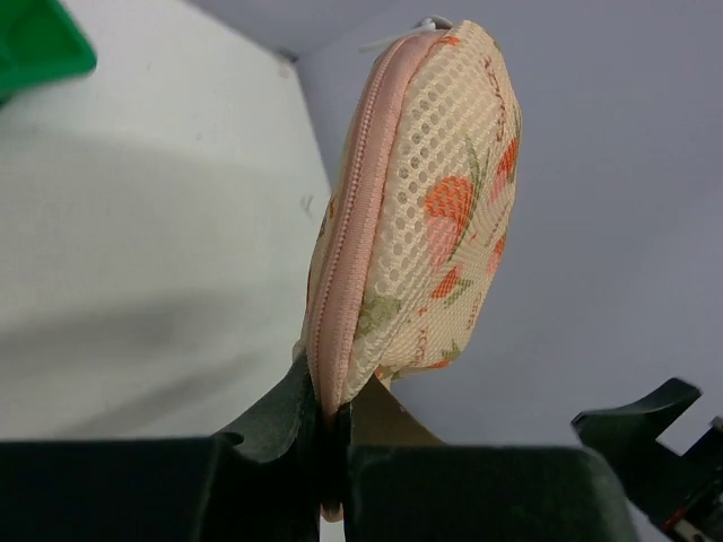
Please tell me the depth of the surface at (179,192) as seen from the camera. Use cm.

I'd estimate 45.5 cm.

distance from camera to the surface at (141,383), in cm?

Roughly 35.3 cm from the viewpoint.

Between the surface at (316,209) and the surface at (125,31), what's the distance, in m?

Close to 0.341 m.

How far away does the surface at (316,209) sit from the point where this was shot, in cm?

That's 71.0 cm.

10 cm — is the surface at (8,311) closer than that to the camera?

No.

